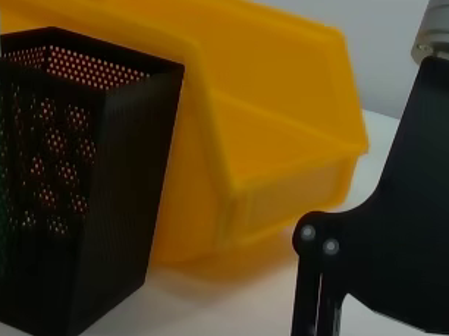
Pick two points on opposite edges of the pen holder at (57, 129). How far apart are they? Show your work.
True span ≈ 13.2 cm
Opposite edges: (18, 327), (73, 35)
Span in pixels = √((73 − 18)² + (327 − 35)²) = 297 px
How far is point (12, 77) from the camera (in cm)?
34.6
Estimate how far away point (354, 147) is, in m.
0.503
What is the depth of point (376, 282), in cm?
27.9
